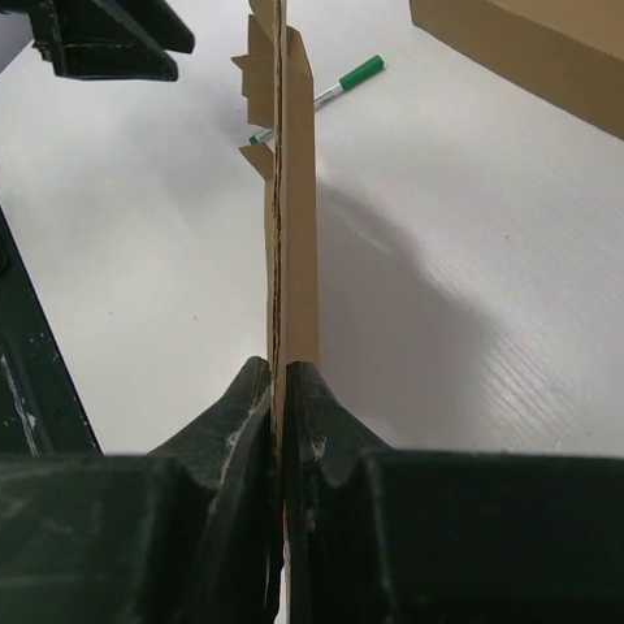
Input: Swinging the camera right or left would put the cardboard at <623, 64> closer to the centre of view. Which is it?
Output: Right.
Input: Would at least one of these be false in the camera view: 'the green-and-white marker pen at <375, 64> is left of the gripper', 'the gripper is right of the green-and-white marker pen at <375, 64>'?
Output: Yes.
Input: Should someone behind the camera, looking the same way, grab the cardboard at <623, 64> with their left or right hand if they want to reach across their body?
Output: Left.
